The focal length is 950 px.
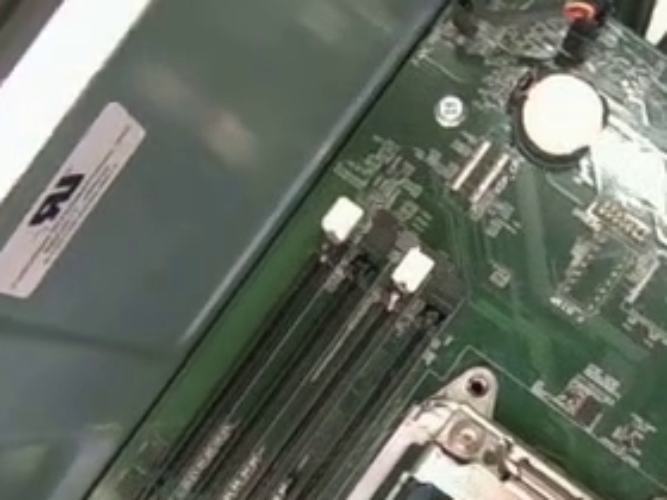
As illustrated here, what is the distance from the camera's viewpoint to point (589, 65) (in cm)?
24.4

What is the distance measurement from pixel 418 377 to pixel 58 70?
155 mm

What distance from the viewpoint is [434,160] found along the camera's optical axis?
24.2cm

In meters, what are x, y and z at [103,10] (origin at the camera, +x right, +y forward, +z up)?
(-0.022, 0.095, 0.022)

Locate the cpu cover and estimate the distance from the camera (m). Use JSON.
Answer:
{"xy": [453, 446], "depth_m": 0.225}

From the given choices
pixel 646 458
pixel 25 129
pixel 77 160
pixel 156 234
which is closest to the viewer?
pixel 25 129

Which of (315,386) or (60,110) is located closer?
(60,110)

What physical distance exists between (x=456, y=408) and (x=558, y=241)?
0.049 m

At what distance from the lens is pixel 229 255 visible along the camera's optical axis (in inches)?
8.87

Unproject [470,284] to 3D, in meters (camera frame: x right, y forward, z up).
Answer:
(0.034, 0.237, -0.009)

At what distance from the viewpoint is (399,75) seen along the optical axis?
24.7cm

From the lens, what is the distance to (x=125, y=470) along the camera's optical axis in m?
0.235

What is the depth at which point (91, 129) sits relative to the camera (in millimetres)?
127

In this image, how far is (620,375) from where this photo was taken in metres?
0.231

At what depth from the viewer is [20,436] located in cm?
17.5

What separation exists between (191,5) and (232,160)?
56 millimetres

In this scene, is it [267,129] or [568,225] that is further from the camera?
[568,225]

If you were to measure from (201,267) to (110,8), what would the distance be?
0.389 feet
